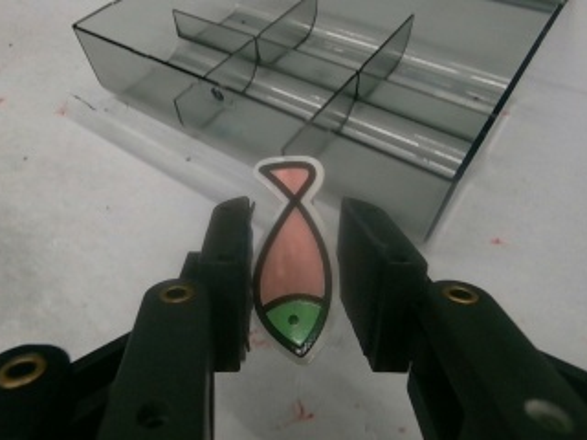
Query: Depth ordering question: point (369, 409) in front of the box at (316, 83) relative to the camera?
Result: Yep
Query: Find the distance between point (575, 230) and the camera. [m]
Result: 0.164 meters
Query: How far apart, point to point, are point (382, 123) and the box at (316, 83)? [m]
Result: 0.045 meters
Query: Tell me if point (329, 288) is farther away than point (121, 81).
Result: Nope
